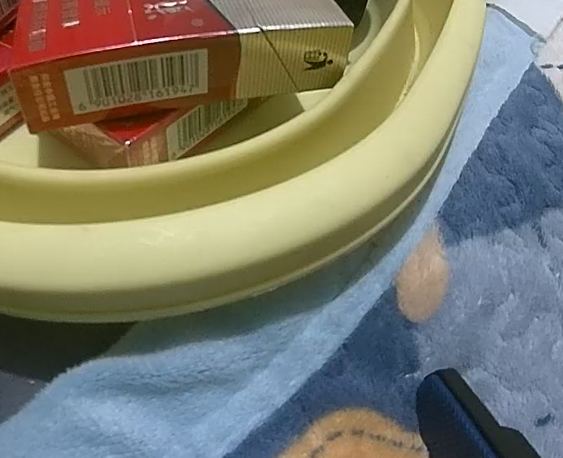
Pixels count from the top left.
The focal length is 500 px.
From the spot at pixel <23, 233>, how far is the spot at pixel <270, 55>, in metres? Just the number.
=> 0.069
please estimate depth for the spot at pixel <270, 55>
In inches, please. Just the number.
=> 4.5
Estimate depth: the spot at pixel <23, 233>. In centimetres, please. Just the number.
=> 8.4
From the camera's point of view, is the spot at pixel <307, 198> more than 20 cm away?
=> nope
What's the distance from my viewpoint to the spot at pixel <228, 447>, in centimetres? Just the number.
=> 10.1
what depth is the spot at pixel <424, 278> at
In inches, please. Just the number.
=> 5.4
